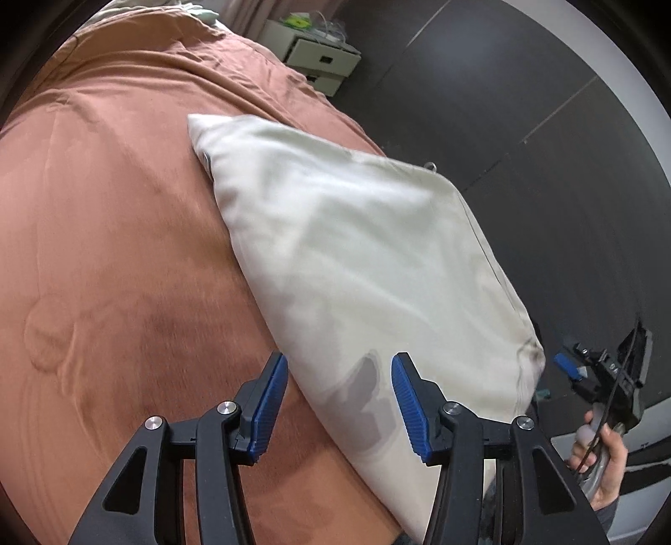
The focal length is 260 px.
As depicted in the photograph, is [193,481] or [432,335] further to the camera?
[432,335]

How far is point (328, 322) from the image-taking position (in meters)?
0.140

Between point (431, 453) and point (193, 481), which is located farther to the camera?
point (193, 481)

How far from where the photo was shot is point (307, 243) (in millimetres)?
147

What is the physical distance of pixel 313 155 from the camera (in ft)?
0.646

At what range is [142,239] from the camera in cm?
14.7

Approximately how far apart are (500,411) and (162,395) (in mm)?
271

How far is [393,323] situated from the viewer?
15.8 cm

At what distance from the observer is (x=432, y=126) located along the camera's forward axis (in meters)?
0.955

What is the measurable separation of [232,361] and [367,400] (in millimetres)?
87

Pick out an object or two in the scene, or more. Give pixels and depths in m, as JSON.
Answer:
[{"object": "wrinkled rust-brown blanket", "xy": [125, 234], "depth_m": 0.141}, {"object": "folded cream garment", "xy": [360, 268], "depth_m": 0.162}]

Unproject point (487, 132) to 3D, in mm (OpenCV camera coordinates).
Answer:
(630, -665, 793)

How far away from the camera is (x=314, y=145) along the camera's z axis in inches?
7.95

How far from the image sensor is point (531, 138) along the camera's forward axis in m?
0.664

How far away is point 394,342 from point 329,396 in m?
0.051

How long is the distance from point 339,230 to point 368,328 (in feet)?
0.214

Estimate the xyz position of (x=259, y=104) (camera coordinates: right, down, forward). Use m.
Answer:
(-0.103, -0.248, 0.264)
